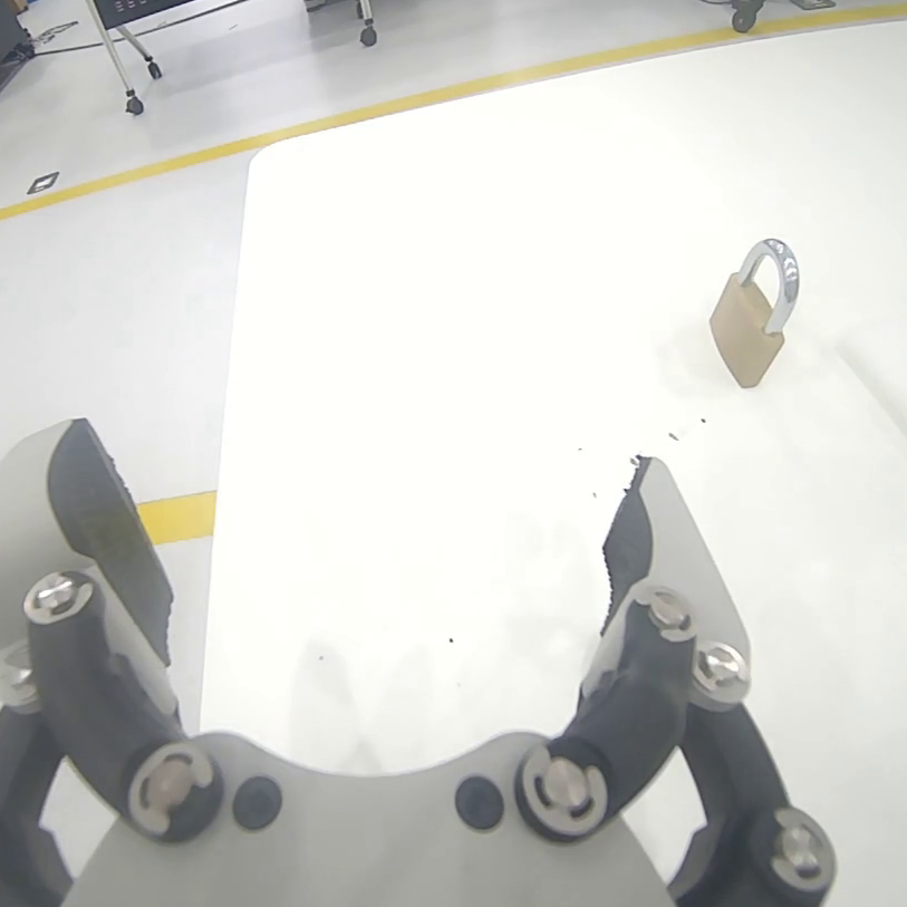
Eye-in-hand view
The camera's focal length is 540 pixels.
### Give the true size of the padlock seen at [752, 330] along its longest axis.
Options: 0.030 m | 0.061 m
0.061 m

### distance camera the padlock seen at [752, 330]
Options: 0.051 m | 0.235 m | 0.501 m | 0.110 m
0.235 m

